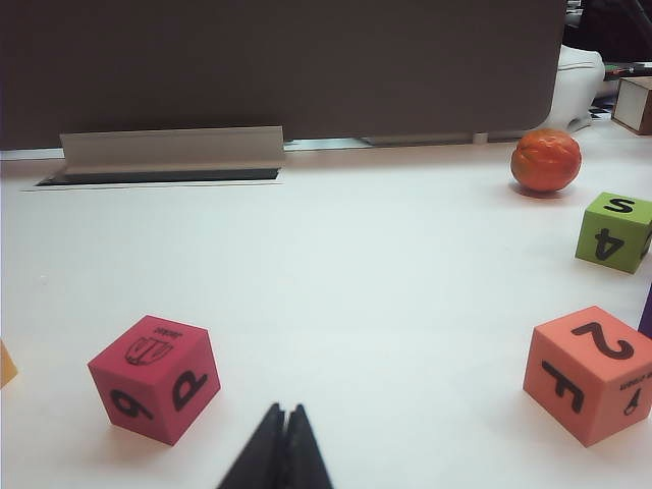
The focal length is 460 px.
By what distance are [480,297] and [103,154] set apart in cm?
65.5

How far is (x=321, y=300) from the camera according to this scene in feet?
1.326

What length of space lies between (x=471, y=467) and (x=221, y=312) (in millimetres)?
231

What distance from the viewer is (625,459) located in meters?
0.255

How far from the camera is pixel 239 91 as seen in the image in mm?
729

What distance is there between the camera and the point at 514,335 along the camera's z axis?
0.350 m

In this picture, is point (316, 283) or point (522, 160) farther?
point (522, 160)

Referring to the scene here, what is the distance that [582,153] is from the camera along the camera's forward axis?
0.691m

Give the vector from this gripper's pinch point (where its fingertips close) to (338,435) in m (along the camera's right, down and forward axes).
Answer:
(0.013, 0.079, 0.185)

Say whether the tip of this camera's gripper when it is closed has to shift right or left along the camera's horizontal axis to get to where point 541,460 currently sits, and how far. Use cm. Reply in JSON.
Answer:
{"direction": "right", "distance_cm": 12.5}

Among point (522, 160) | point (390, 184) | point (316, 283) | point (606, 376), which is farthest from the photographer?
point (390, 184)

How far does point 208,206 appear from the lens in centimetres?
60.3

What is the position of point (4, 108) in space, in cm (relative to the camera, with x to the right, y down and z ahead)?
(-54.5, -22.4, 77.1)

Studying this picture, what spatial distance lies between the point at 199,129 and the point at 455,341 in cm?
55.5

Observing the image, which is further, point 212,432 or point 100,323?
point 100,323

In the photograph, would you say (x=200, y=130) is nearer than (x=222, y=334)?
No

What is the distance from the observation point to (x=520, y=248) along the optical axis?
0.462m

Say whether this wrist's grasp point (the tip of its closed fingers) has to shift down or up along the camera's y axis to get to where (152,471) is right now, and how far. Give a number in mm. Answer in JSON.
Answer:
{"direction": "down", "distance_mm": 94}

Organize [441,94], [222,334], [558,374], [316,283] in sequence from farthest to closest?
[441,94]
[316,283]
[222,334]
[558,374]

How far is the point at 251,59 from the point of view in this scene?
2.305 ft

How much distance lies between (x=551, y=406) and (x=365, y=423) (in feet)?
0.372

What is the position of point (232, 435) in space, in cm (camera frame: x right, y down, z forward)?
(-6.1, 11.8, 28.6)

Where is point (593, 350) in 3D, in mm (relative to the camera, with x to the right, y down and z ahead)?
(145, 60, 259)

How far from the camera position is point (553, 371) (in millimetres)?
274

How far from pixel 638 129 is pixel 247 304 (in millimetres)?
715

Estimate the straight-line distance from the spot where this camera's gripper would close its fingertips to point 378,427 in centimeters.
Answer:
20.7

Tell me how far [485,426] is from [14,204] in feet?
2.198
